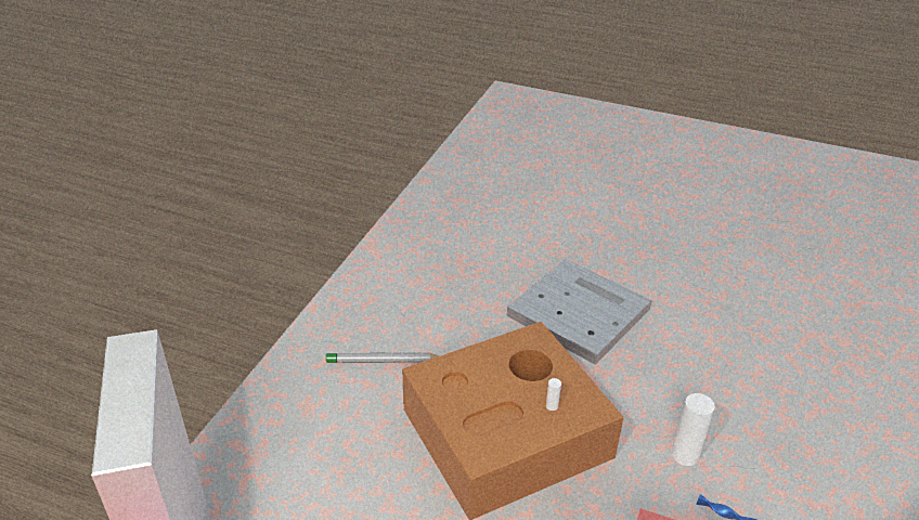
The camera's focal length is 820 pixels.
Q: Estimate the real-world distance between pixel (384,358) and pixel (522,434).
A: 0.145 m
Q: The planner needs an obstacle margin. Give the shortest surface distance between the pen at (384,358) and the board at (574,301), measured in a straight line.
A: 0.071 m
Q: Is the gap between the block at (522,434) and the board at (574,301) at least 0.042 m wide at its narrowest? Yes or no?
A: no
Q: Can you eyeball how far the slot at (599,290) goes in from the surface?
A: 0.004 m
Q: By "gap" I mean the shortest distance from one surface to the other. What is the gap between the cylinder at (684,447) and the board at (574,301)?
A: 0.089 m
